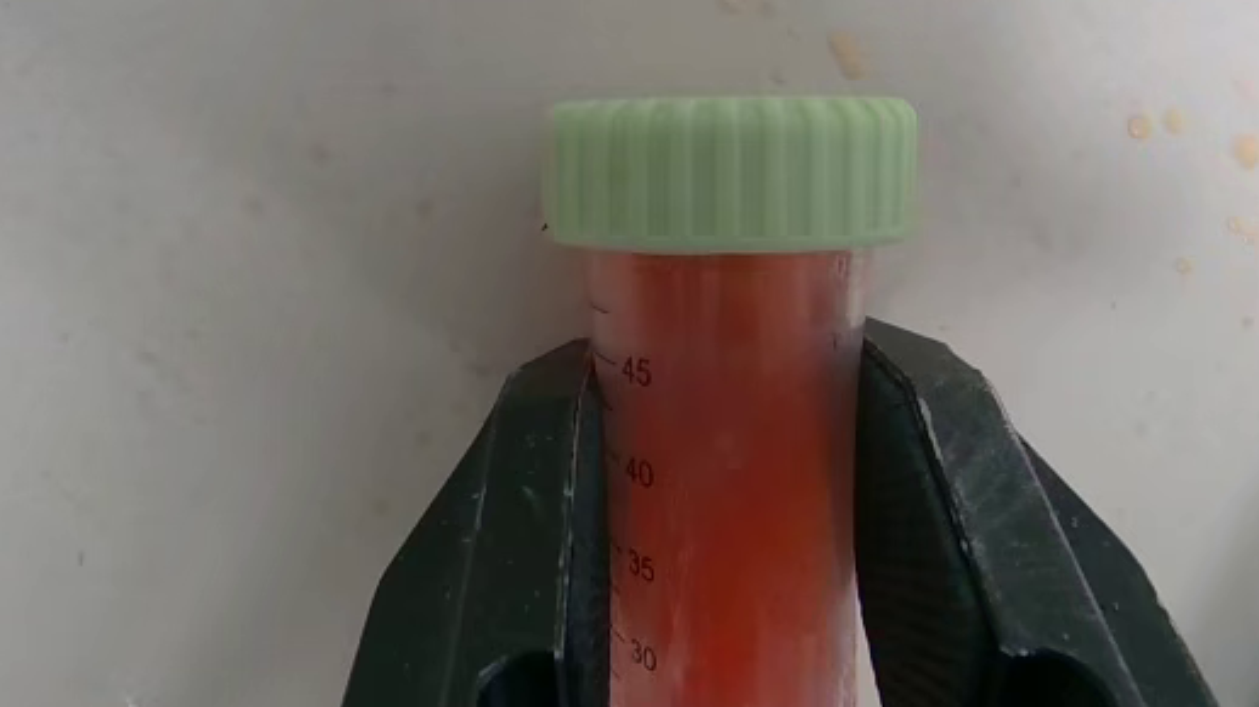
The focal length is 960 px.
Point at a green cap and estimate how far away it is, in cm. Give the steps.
Pixel: (667, 176)
Edges: (545, 176), (915, 176)
Span in pixels = 915 - 545 = 370 px
Actual span ≈ 3.2 cm
Depth = focal length × actual span / span in pixels = 960 × 3.2 / 370 = 8.3 cm
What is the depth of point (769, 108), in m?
0.076
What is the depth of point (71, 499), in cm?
9.6
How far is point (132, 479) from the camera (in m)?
0.096
